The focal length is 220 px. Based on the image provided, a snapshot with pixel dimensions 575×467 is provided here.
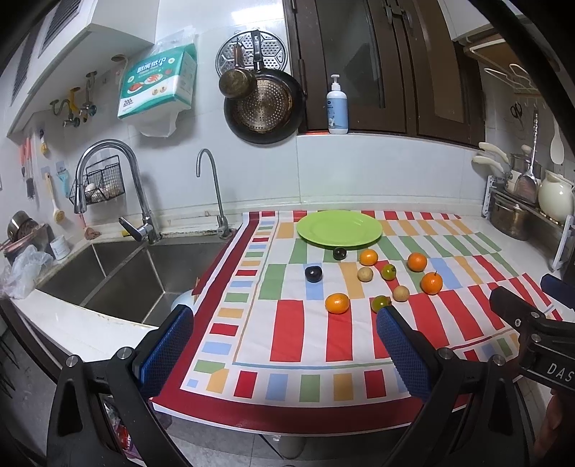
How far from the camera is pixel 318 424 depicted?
0.546 ft

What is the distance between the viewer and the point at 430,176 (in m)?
0.583

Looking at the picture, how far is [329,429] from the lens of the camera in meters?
0.160

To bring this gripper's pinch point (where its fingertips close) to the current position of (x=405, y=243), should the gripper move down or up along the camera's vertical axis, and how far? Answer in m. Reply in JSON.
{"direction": "up", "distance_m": 0.038}

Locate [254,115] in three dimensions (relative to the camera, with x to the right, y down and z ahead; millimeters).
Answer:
(-81, -344, 513)

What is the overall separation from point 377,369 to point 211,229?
59.6 centimetres

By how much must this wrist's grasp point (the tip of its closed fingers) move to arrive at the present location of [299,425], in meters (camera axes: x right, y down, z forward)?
(0.015, 0.149, 0.037)

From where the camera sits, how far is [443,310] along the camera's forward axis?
274 mm

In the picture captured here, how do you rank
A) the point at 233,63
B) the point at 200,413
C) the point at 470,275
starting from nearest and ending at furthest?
1. the point at 200,413
2. the point at 470,275
3. the point at 233,63

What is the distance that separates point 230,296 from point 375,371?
25.8 cm

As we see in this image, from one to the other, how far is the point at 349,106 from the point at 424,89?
298mm

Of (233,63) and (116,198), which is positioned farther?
(116,198)

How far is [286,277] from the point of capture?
405mm

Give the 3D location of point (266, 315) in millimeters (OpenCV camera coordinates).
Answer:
(-28, 108, 322)

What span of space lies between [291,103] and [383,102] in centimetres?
32.3

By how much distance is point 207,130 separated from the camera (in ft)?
1.888

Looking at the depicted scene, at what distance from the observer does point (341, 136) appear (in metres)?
0.563

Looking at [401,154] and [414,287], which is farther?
[401,154]

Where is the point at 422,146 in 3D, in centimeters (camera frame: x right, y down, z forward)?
(43.0, -30.5, 54.1)

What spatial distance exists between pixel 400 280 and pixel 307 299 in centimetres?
17.5

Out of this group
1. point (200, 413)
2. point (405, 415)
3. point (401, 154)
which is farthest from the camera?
point (401, 154)

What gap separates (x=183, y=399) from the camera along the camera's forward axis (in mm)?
192

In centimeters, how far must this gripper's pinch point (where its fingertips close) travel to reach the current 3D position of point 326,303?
19.8

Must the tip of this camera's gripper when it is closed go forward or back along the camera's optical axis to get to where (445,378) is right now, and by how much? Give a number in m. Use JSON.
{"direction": "back", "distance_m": 0.082}

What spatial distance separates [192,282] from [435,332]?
68.0cm

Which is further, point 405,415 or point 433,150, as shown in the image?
point 433,150

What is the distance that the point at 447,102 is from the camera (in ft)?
1.656
